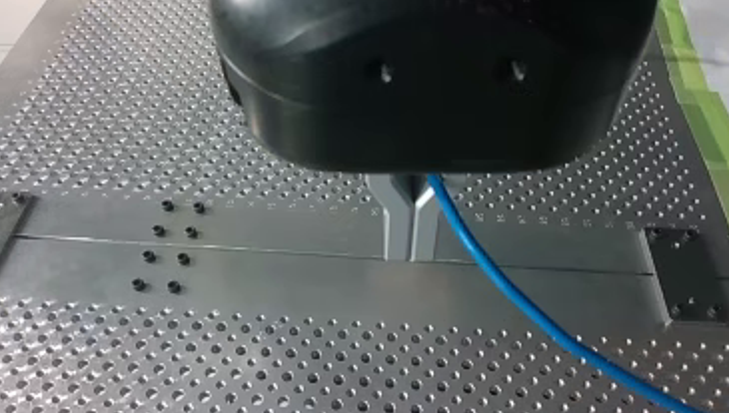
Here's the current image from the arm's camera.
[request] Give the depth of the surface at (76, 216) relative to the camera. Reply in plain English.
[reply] The camera sees the surface at (76, 216) at a depth of 569 millimetres.
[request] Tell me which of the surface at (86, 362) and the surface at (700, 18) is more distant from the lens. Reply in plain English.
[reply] Looking at the surface at (86, 362) and the surface at (700, 18), the one further back is the surface at (700, 18).
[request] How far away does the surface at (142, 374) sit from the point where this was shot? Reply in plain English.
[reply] In camera coordinates, the surface at (142, 374) has a depth of 466 millimetres.
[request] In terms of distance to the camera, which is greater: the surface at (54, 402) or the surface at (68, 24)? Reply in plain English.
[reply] Of the surface at (54, 402) and the surface at (68, 24), the more distant from the viewpoint is the surface at (68, 24).
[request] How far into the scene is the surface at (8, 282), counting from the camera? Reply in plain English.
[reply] In this image, the depth of the surface at (8, 282) is roughly 519 millimetres.
